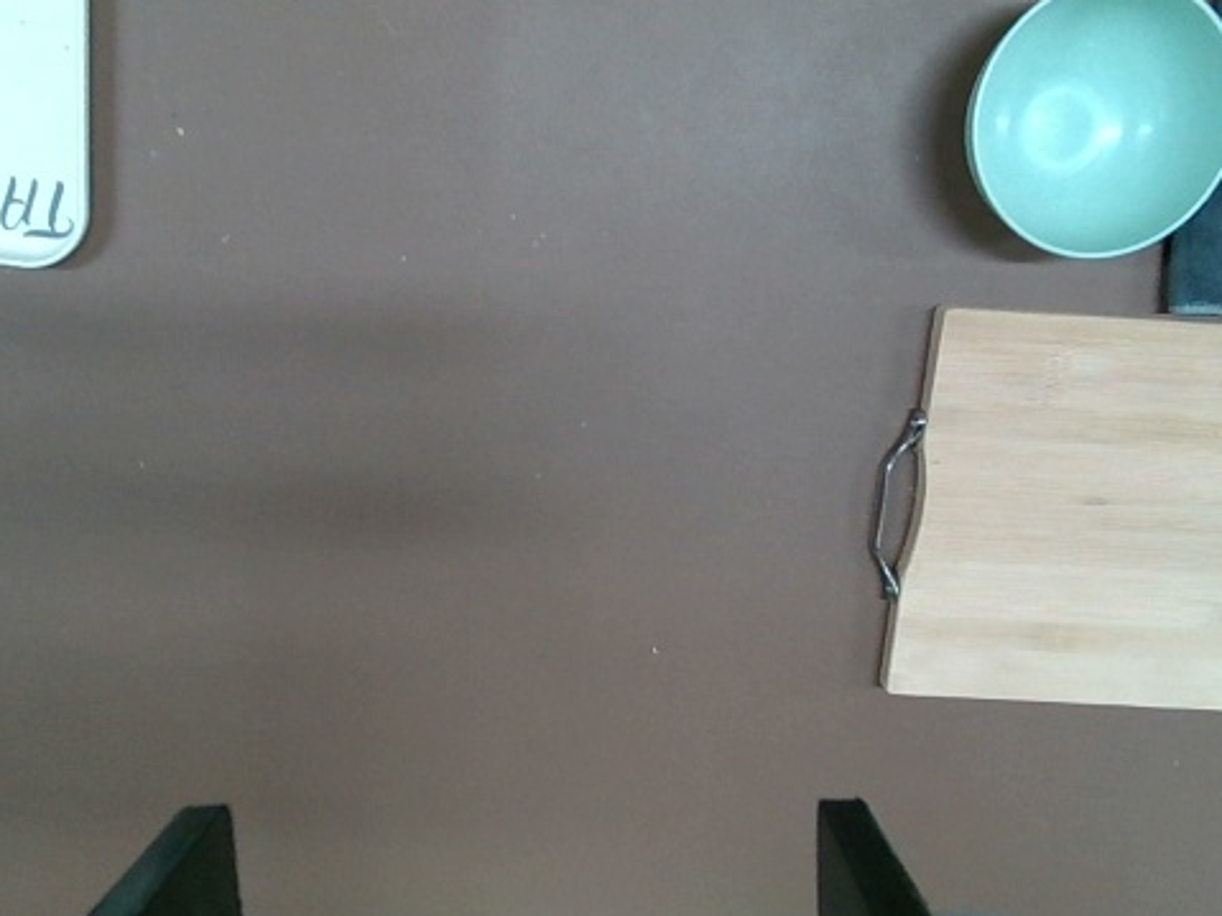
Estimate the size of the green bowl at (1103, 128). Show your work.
Physical size: about 13.1 cm
Edge pixels: (1016, 24), (1198, 206)
Apparent size = sqrt((1198 - 1016)^2 + (206 - 24)^2) = 257 px
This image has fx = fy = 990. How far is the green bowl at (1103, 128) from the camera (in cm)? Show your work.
Depth = focal length * physical size / apparent size = 990 * 13.1 / 257 = 50.5 cm
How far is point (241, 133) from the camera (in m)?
0.527
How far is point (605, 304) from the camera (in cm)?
55.2
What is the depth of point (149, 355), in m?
0.557
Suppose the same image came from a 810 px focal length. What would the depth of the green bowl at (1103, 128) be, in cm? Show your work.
Depth = focal length * physical size / apparent size = 810 * 13.1 / 257 = 41.3 cm
